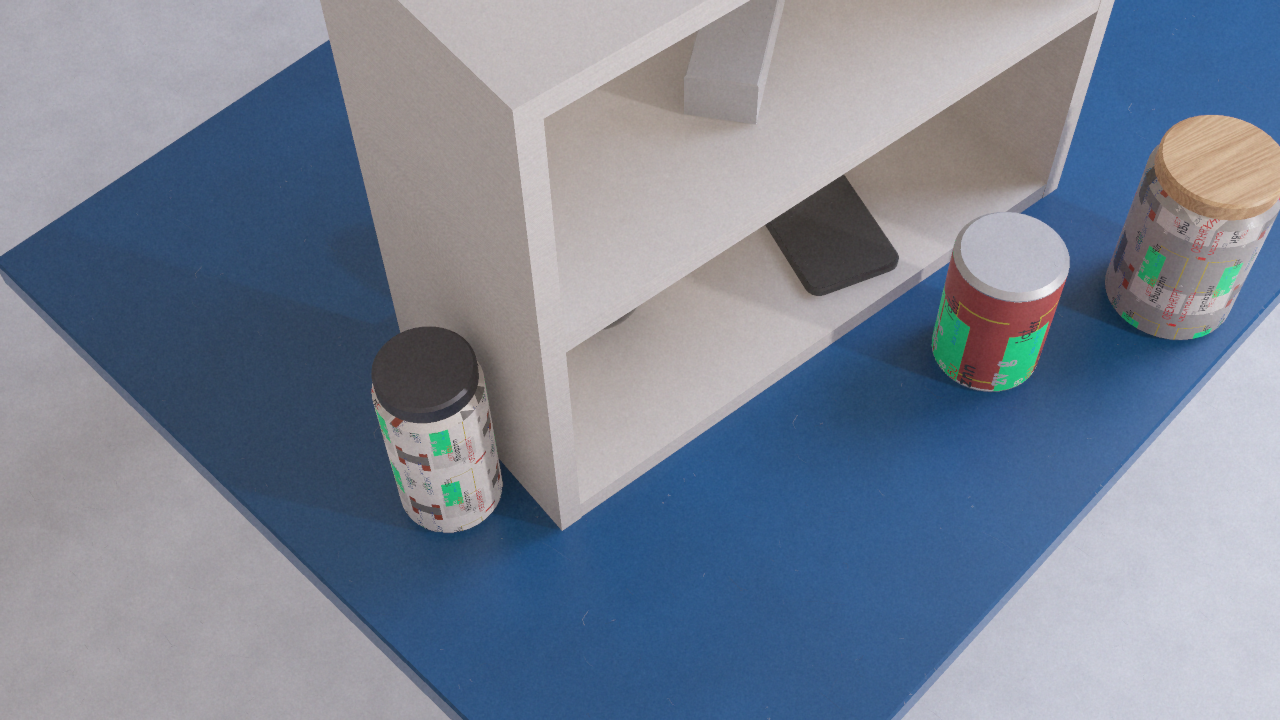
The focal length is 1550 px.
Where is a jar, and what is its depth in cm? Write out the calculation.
Pixel: (437, 428)
Opposite edges: (384, 439), (491, 419)
Apparent size = sqrt((491 - 384)^2 + (439 - 419)^2) = 109 px
Actual size ≈ 6.4 cm
Distance = focal length * actual size / apparent size = 1550 * 6.4 / 109 = 91.0 cm
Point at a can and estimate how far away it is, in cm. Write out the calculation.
Pixel: (999, 300)
Opposite edges: (978, 390), (1022, 214)
Apparent size = sqrt((1022 - 978)^2 + (390 - 214)^2) = 181 px
Actual size ≈ 12.5 cm
Distance = focal length * actual size / apparent size = 1550 * 12.5 / 181 = 107.0 cm
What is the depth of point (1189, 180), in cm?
98.1
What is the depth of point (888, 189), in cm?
114.9
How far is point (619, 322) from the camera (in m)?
1.054
